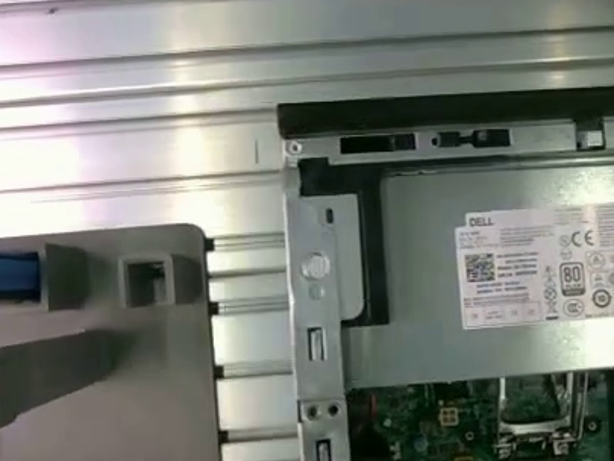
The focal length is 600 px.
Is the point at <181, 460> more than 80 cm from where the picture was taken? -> no
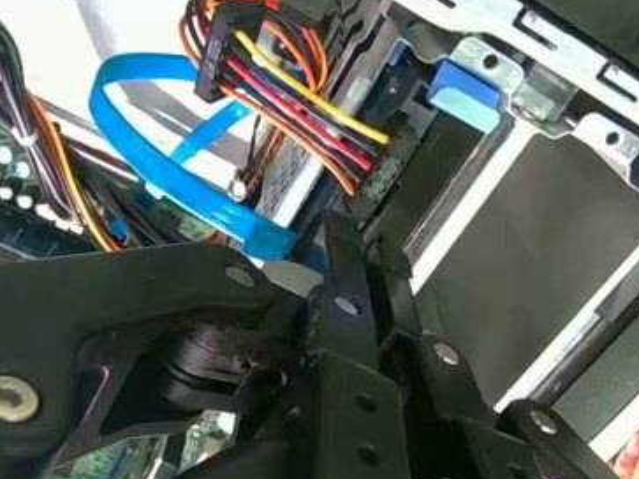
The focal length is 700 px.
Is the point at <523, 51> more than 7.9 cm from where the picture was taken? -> yes
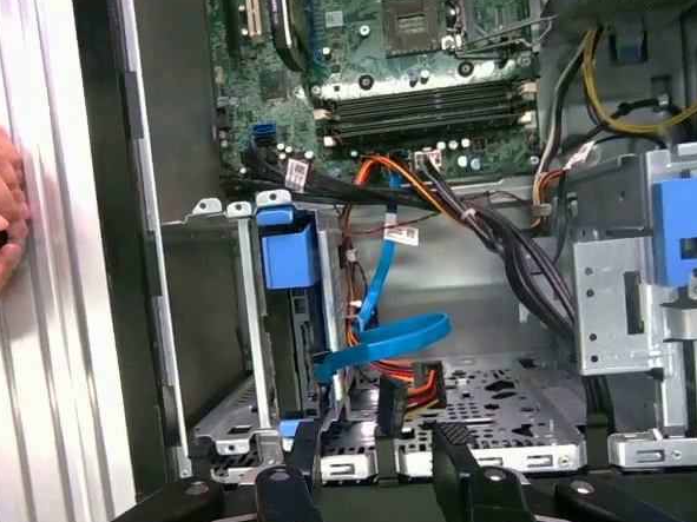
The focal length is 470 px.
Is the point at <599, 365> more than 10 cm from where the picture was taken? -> yes
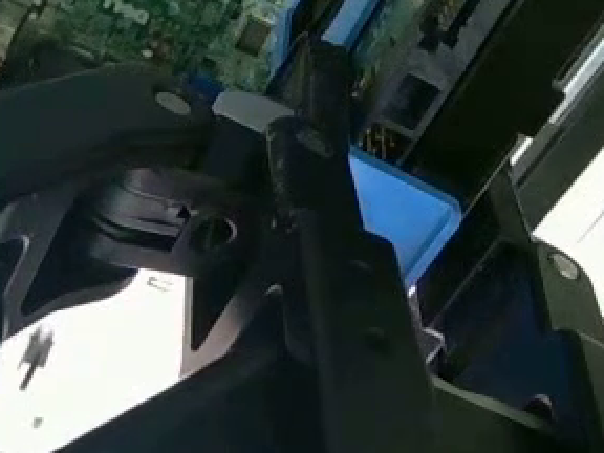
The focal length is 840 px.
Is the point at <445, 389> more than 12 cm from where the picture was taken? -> no
